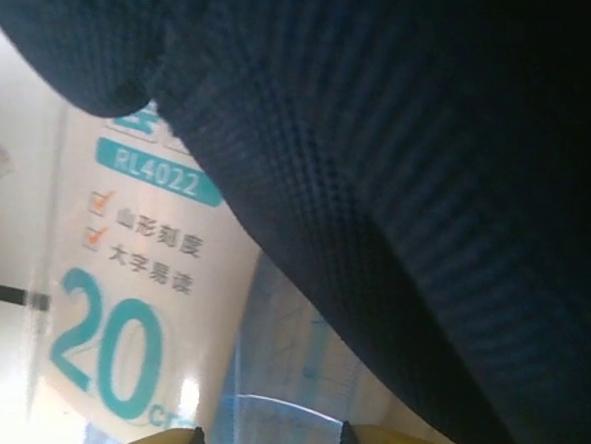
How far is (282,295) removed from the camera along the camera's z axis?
0.093 meters

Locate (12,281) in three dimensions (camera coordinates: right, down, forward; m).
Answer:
(-0.067, 0.014, 0.119)

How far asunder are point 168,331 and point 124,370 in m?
0.015

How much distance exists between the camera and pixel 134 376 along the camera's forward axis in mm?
104

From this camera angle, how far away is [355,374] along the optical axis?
91mm

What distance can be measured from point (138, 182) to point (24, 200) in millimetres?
34

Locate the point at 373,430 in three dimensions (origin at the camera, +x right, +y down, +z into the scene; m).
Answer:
(0.013, 0.034, 0.085)

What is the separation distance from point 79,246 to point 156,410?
0.125 ft

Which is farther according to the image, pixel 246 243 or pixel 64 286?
pixel 64 286

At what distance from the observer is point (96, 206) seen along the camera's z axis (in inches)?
4.16

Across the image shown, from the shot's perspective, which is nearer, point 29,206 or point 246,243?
point 246,243

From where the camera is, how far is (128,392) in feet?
0.345

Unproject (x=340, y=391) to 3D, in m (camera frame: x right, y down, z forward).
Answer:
(0.008, 0.030, 0.092)

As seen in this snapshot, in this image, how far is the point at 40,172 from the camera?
11.2cm

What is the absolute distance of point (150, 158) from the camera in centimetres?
9.8

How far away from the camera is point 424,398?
2.86 inches

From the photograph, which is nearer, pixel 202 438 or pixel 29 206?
pixel 202 438

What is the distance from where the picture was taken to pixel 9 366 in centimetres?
12.3
